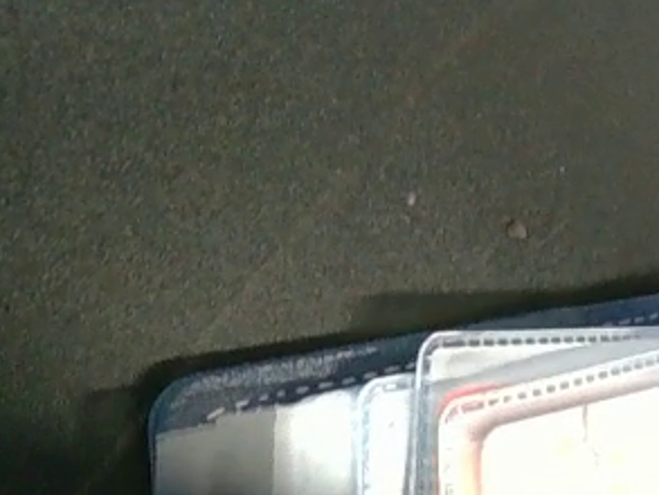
Query: Is the spot at pixel (480, 37) at less than 20 centimetres from the camera?
Result: yes
Query: Give the depth of the spot at pixel (358, 408) relative to the camera. I need it in centimeters. Number only.
Result: 9.5
Query: From the camera, how far is the spot at pixel (374, 46), in centimeters? Number only.
Result: 10.1
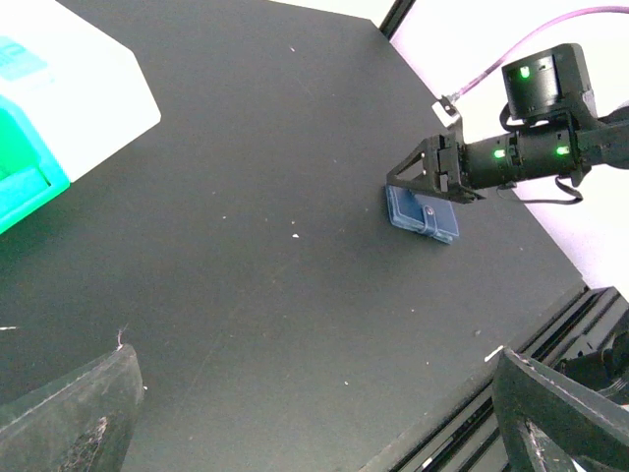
Query: Is the spot at pixel (267, 94) at less than 90 centimetres from the camera?
Result: yes
Query: Give the depth of the spot at pixel (346, 99) relative to the camera. I need it in centimeters. Number only.
Result: 62.7
Query: From the camera, how far is the spot at pixel (541, 271), in centimeters? Number only.
Result: 61.1
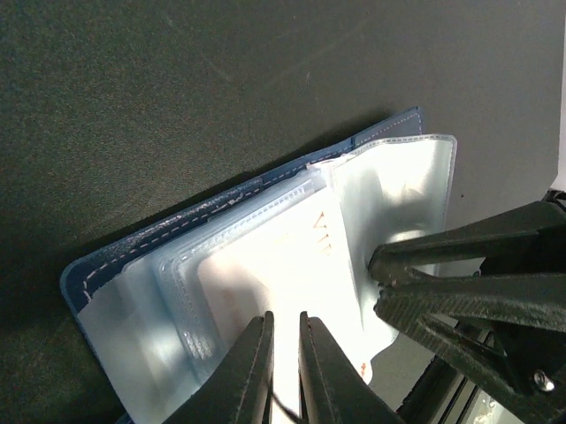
Query: Is the spot at pixel (505, 361) at less than 10 centimetres from the camera?
Result: no
Query: Give the depth of the spot at pixel (109, 51) relative to the camera. I need it in centimeters. Number only.
Result: 7.6
Query: From the camera, how far is the spot at pixel (424, 91), in centimeters? Number only.
Result: 18.5
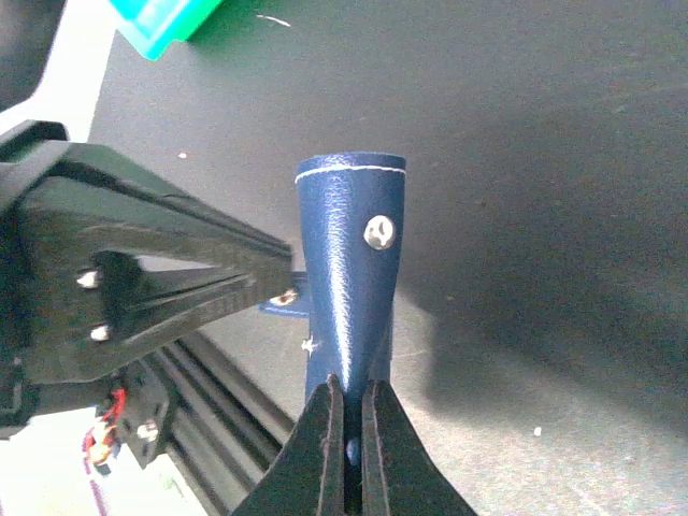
Query: Is the spot at pixel (227, 199) at less than 20 centimetres from the camera?
Result: no
Query: Give the depth of the spot at pixel (134, 108) relative to the camera. I need it in centimeters. Number only.
Result: 42.3
Query: From the camera, how far is the spot at pixel (530, 380), in centimeters? Number only.
Result: 15.6
